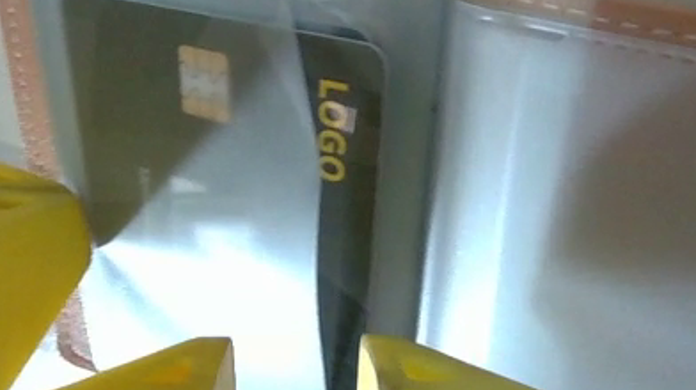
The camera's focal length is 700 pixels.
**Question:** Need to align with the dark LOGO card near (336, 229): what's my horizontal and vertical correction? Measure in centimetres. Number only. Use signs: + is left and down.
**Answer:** [-0.5, -1.4]

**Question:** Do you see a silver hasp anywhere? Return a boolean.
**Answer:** false

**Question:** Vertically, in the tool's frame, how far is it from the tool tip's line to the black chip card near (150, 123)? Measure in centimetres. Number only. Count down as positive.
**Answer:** -2.3

